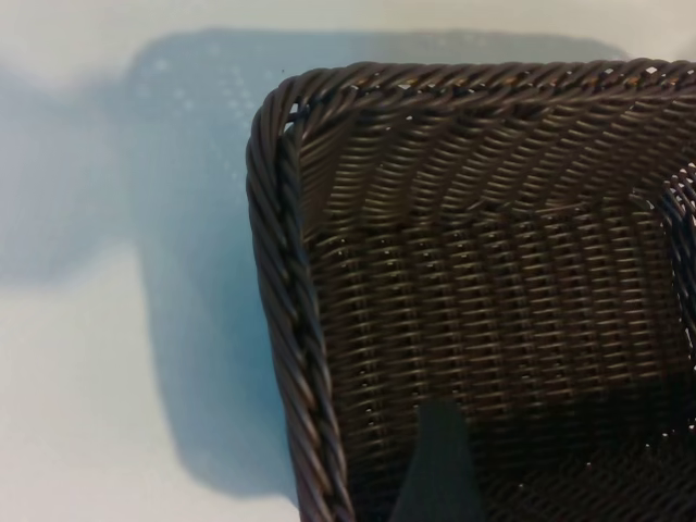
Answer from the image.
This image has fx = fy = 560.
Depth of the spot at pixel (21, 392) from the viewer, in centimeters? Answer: The spot at pixel (21, 392) sits about 22.3 cm away.
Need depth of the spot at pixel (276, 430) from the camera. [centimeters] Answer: The camera is 25.3 cm from the spot at pixel (276, 430).
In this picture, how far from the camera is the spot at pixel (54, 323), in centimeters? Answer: Roughly 22.7 cm from the viewpoint.
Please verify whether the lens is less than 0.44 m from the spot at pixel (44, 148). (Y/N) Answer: Y
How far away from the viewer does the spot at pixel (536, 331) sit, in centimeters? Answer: I'd say 27.3 cm.
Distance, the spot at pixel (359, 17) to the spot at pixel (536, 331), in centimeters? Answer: About 17.3 cm, straight-line.
